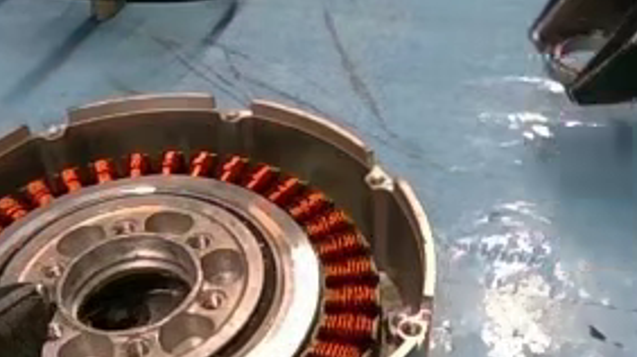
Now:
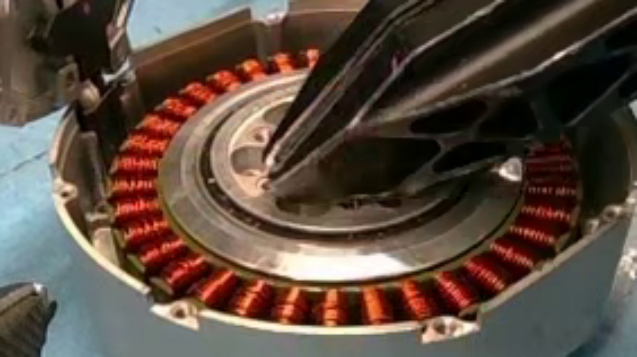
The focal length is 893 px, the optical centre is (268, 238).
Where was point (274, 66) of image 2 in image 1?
[62, 185]
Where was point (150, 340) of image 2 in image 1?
out of view
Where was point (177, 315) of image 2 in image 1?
out of view
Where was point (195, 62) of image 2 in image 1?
out of view
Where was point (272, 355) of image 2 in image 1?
out of view
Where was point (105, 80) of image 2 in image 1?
out of view
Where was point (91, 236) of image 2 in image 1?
out of view
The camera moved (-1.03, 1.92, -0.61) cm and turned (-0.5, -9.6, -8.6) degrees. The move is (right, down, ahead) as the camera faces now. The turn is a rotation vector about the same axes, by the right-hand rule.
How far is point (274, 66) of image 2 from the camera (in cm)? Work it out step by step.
Match in image 1: (62, 185)
Lens distortion: small
With the camera's turn undone = (62, 185) rotated by (0.5, 9.6, 8.6) degrees = (225, 160)
Disparity in y = 160 - 66 = 94 px
Pixels from centre = 160 - 238 = -78 px
Depth = (focal length * move down - pixels from centre * move ahead) / disparity = (893 * 1.92 - (-78) * (-0.61)) / 94 = (1714.56 - 47.58) / 94 = 1666.98 / 94 = 17.7 cm
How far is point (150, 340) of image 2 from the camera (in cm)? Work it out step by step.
Match in image 1: out of view, so can't triangulate
Depth by eye ≈ 12.6 cm
